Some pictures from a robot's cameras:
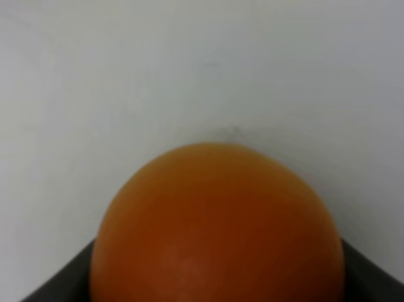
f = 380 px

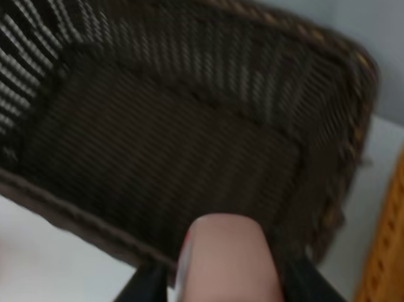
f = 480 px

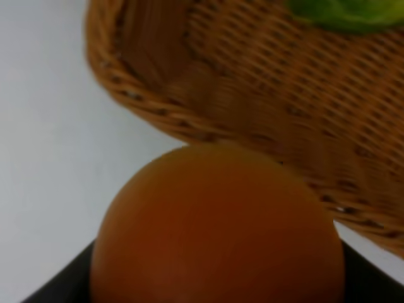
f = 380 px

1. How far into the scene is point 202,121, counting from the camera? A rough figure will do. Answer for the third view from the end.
12 centimeters.
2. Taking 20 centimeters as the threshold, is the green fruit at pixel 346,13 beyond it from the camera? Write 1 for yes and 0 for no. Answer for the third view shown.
0
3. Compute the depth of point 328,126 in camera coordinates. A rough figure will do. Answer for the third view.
21 centimeters.
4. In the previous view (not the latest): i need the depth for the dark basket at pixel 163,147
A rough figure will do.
43 centimeters.
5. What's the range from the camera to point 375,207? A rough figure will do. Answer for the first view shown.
12 centimeters.
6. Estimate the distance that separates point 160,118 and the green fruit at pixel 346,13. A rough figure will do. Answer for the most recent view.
9 centimeters.
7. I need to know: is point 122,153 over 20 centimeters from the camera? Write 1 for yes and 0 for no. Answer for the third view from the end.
0
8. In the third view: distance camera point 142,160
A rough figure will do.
23 centimeters.
